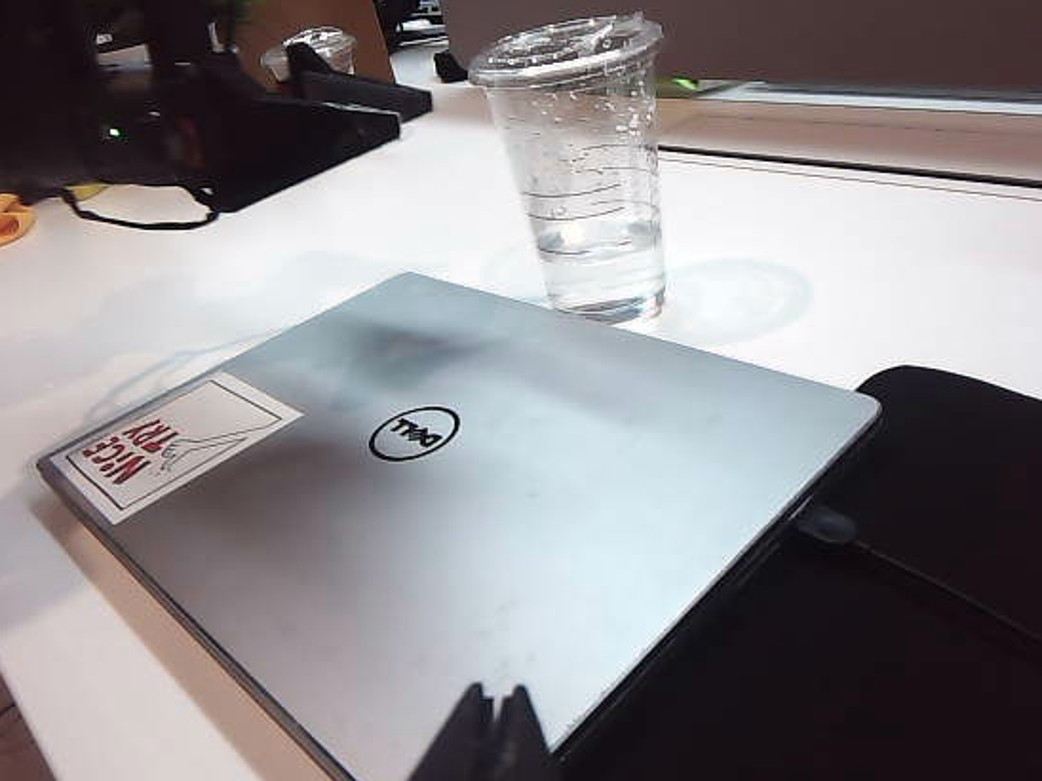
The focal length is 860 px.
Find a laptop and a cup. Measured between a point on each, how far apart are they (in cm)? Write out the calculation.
Laptop: pixel (445, 487), depth: about 33.9 cm
Cup: pixel (567, 84), depth: about 38.1 cm
Offset across the image: about 17.9 cm
Depth offset = 38.1 - 33.9 = 4.2 cm
Distance = sqrt(offset across the image^2 + depth offset^2) = sqrt(17.9^2 + 4.2^2) = 18.4 cm
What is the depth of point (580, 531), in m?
0.303
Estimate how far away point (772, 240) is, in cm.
53.5
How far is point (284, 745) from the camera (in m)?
0.274
